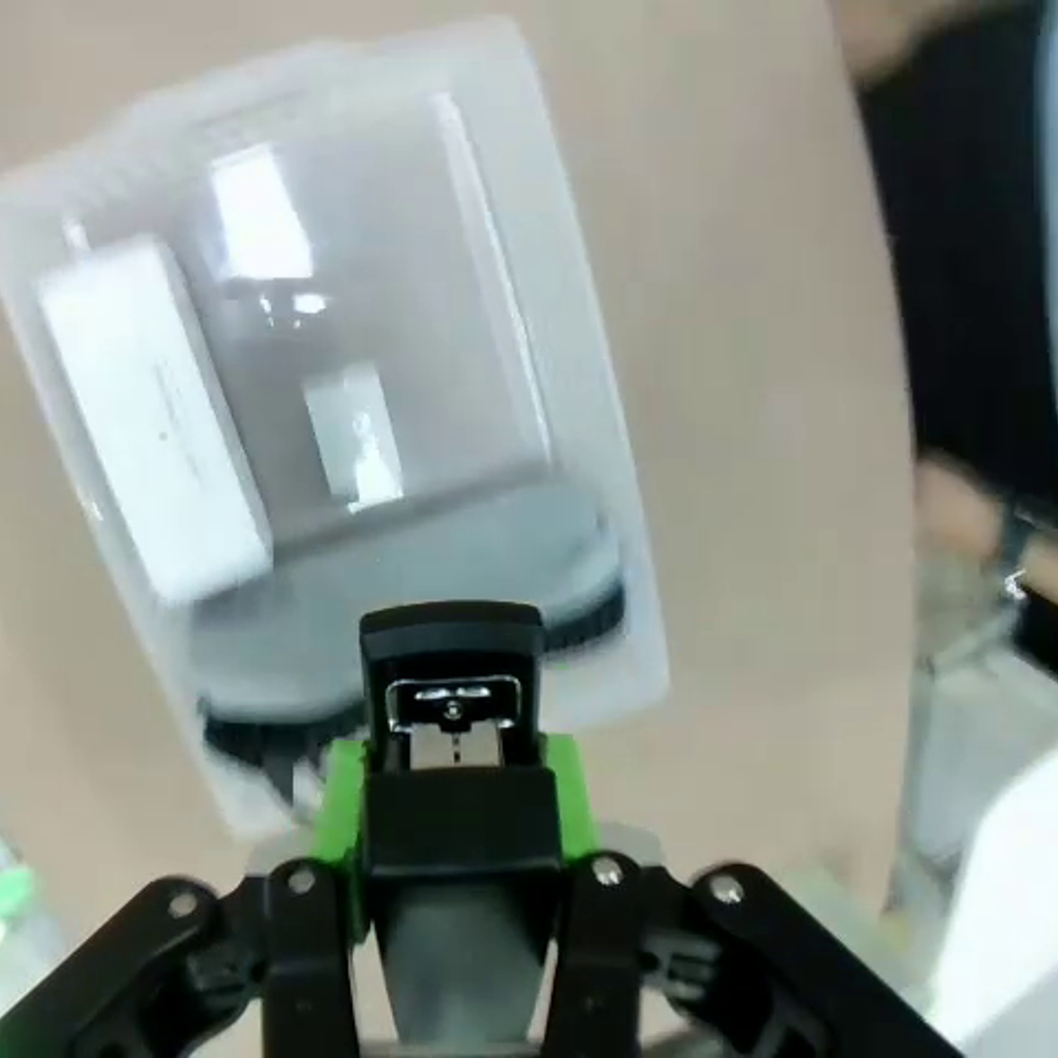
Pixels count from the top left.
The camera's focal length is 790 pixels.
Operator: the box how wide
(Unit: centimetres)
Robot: 5.2 cm.
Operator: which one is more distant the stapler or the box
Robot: The box.
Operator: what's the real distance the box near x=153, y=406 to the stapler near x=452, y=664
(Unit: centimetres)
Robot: 18.7 cm.
